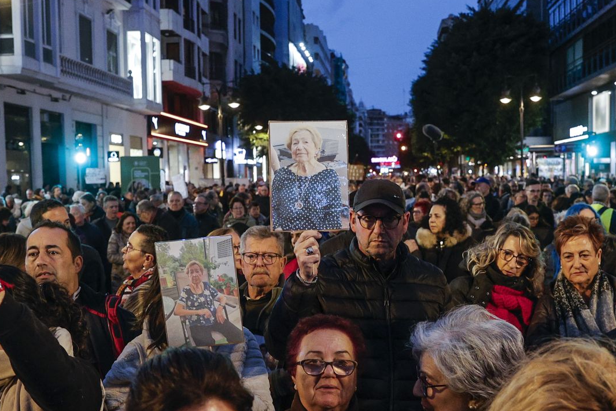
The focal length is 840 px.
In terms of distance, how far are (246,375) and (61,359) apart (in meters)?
1.46

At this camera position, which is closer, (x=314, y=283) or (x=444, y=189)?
(x=314, y=283)

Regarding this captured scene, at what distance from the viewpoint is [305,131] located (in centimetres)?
656

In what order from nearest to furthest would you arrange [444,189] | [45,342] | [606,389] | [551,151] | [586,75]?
[606,389], [45,342], [444,189], [586,75], [551,151]

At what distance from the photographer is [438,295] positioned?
4.89 m

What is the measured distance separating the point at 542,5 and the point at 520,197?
59.8 meters

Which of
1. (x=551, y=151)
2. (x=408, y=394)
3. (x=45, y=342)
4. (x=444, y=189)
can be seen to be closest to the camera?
(x=45, y=342)

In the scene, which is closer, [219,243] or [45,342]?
[45,342]

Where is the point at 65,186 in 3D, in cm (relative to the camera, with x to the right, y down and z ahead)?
(-893, -67, 3148)

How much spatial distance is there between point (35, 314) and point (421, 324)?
173cm

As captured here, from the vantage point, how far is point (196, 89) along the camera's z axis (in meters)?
51.1

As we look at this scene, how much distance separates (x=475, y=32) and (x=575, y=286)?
166ft

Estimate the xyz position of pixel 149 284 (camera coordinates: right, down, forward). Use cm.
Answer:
(-89, 44, 474)

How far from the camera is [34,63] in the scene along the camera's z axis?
27.3 meters

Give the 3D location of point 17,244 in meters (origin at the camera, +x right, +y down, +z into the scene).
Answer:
(-1.76, 0.24, 5.17)

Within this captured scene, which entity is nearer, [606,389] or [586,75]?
[606,389]

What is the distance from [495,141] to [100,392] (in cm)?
5161

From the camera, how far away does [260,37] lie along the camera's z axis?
7913 centimetres

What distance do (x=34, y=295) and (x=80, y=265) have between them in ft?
6.58

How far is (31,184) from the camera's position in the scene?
2895 centimetres

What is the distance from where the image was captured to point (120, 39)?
3768 cm

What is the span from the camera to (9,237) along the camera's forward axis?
5.26 metres

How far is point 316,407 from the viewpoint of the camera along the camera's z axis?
10.8ft
